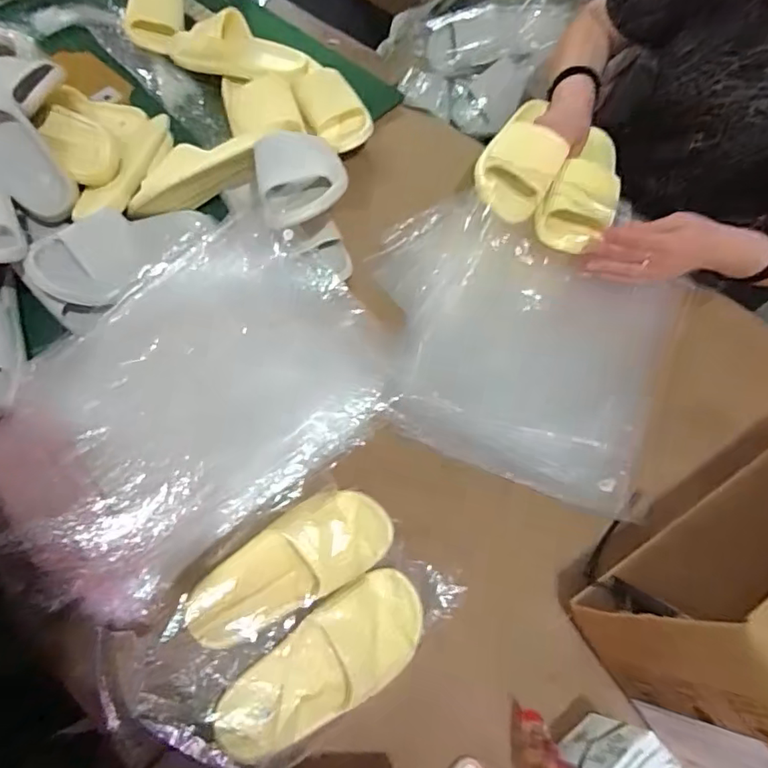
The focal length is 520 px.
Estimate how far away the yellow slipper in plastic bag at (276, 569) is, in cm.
56.4
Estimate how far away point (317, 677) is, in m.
0.49
